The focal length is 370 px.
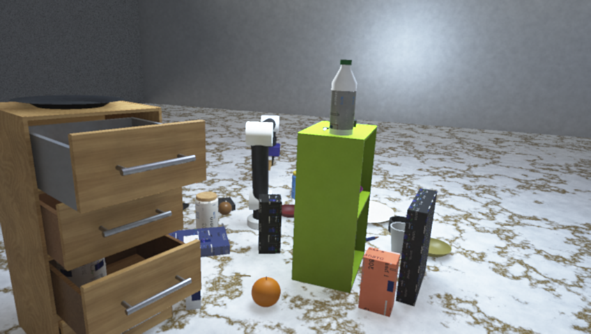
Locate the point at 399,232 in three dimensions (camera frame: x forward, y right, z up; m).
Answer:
(1.259, 0.355, -0.224)

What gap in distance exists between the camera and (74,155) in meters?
0.529

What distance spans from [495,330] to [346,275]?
0.391 metres

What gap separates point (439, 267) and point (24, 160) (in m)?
1.155

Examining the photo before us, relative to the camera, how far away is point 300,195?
103.5cm

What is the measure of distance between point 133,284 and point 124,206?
0.144 metres

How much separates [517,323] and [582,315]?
8.13 inches

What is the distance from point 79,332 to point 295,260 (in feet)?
1.899

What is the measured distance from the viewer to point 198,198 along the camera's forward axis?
1374mm

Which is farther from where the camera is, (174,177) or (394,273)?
(394,273)

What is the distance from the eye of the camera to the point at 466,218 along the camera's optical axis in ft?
5.361

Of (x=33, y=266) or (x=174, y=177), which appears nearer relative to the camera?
(x=174, y=177)

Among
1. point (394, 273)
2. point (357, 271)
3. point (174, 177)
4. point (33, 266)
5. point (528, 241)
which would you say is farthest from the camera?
point (528, 241)

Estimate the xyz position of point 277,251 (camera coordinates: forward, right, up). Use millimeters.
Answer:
(1259, -60, -288)

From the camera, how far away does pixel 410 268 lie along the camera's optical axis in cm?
98.9

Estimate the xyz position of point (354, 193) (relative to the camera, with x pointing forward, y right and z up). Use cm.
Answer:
(98.2, 15.6, -7.1)

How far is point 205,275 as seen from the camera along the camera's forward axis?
1.114m

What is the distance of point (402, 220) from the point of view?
4.930 feet

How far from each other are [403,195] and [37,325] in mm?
1591

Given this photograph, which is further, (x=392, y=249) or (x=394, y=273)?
(x=392, y=249)

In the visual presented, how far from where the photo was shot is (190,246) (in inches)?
30.16

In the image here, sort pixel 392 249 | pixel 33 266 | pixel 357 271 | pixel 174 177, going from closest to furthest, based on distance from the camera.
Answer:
1. pixel 174 177
2. pixel 33 266
3. pixel 357 271
4. pixel 392 249

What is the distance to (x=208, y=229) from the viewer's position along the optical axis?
1.353m
